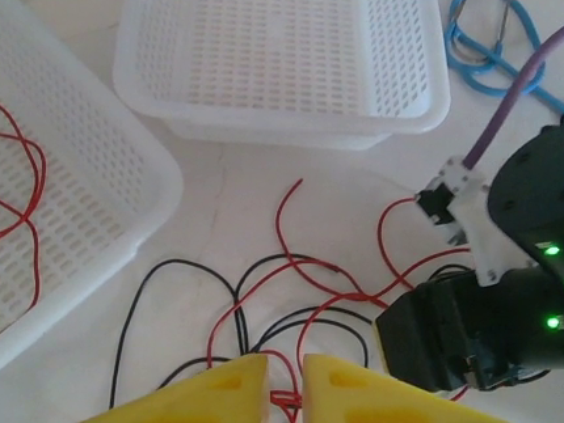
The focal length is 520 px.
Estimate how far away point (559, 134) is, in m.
0.22
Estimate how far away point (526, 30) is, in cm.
59.2
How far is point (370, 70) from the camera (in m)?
0.53
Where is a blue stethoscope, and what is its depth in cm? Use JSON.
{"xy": [470, 58], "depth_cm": 56.4}
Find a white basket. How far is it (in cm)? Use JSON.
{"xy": [281, 18], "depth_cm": 55.4}
